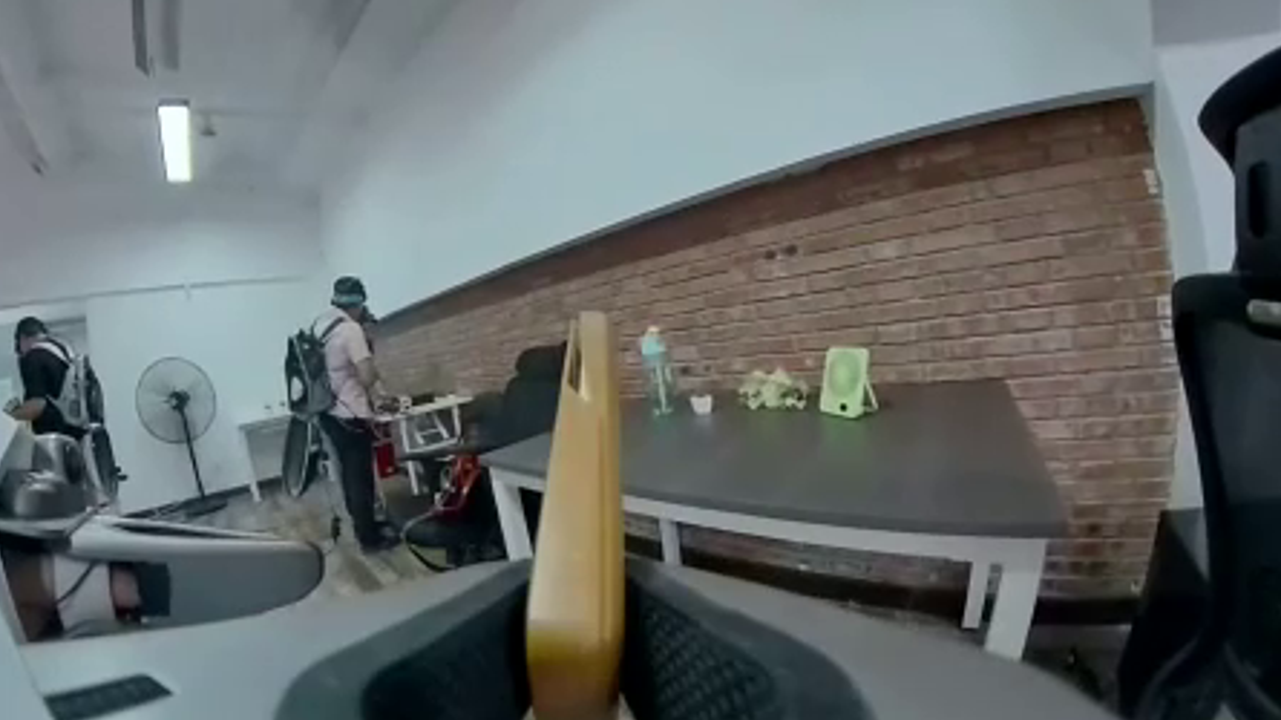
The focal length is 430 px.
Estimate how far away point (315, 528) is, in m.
2.658
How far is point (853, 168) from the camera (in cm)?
113.1
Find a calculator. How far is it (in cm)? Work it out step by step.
Location: (577, 522)
Endpoints: (536, 540), (623, 540)
Size in the image = 623 - 536 = 87 px
Physical size: about 1.9 cm
Depth = focal length * physical size / size in the image = 430 * 1.9 / 87 = 9.4 cm
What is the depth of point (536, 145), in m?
1.828
